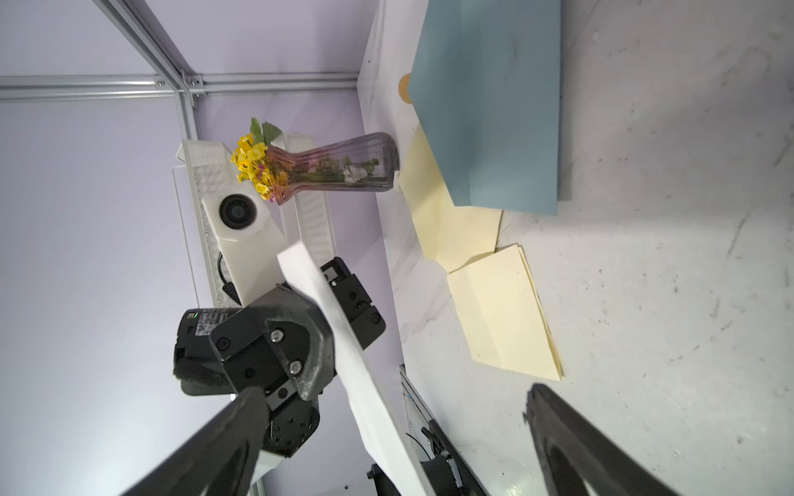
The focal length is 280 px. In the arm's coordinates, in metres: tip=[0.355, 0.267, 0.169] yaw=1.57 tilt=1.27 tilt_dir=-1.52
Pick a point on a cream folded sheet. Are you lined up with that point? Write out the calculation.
Cream folded sheet: pixel (502, 308)
Going straight down, the gripper lands at: (697, 305)
Gap right in the picture ≈ -0.111 m
Gap up in the picture ≈ -0.095 m
Picture right, in the arm's axes = (cos(yaw), sin(yaw)) = (cos(1.57), sin(1.57)) = (0.001, 1.000)
Picture up, in the arm's axes = (-sin(yaw), cos(yaw)) = (-1.000, 0.001)
Move = gap right × picture right + gap up × picture up = -0.111 × (0.001, 1.000) + (-0.095) × (-1.000, 0.001) = (0.095, -0.111) m
Goal = tip + move = (0.355, 0.267) + (0.095, -0.111) = (0.450, 0.156) m
Length of the move = √(0.095² + (-0.111)²) = 0.146 m
Lined up (within 0.02 m)? 0.146 ≥ 0.02, so no
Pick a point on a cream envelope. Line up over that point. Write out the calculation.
Cream envelope: pixel (447, 219)
Going straight down, the gripper lands at: (697, 305)
Gap right in the picture ≈ -0.235 m
Gap up in the picture ≈ -0.060 m (measured in the arm's xy plane; from this camera angle, the point appears above the landing spot)
Picture right, in the arm's axes = (cos(yaw), sin(yaw)) = (cos(1.57), sin(1.57)) = (0.001, 1.000)
Picture up, in the arm's axes = (-sin(yaw), cos(yaw)) = (-1.000, 0.001)
Move = gap right × picture right + gap up × picture up = -0.235 × (0.001, 1.000) + (-0.060) × (-1.000, 0.001) = (0.060, -0.235) m
Goal = tip + move = (0.355, 0.267) + (0.060, -0.235) = (0.415, 0.032) m
Length of the move = √(0.060² + (-0.235)²) = 0.243 m
Lined up to begin with (within 0.02 m)? 0.243 ≥ 0.02, so no
